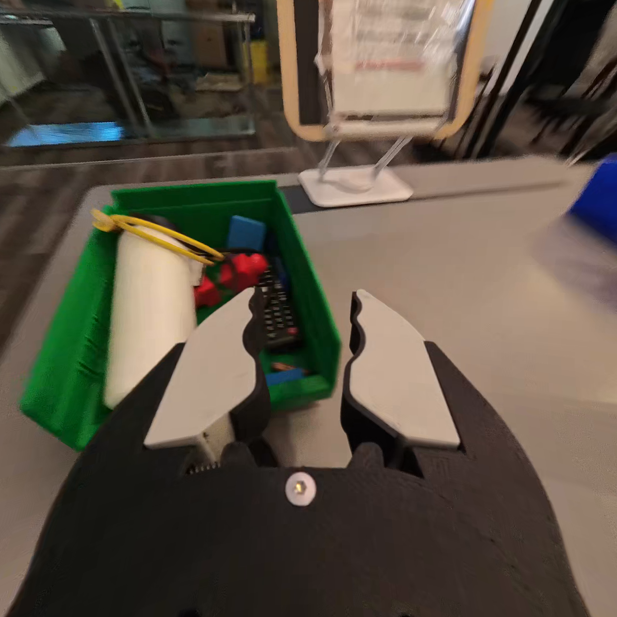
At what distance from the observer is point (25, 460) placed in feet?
0.74

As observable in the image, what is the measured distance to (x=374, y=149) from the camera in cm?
272.3

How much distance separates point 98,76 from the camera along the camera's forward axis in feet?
9.77

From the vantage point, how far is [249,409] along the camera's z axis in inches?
2.74

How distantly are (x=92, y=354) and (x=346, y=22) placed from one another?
522mm

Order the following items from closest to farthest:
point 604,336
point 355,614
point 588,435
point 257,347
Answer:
point 355,614 → point 257,347 → point 588,435 → point 604,336

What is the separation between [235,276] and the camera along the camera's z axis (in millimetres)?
329

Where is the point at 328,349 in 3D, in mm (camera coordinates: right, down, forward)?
(17, 34, 217)

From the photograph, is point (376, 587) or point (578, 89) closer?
point (376, 587)

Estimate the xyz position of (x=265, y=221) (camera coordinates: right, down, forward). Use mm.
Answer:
(-67, -135, 403)

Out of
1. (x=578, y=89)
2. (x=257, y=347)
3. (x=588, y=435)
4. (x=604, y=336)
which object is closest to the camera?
(x=257, y=347)

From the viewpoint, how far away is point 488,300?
1.228ft

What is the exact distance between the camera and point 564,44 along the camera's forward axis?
1976 millimetres

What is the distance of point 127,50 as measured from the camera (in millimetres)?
3173

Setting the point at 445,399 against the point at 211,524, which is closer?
the point at 211,524

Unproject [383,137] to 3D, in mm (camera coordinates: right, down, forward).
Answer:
(128, -292, 442)

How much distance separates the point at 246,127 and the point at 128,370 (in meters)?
3.45

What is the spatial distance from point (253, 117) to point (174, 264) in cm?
333.8

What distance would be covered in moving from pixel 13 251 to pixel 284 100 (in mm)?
1998

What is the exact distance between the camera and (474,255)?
1.447 ft

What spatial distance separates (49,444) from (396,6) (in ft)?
2.22

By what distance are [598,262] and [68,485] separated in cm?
67.8
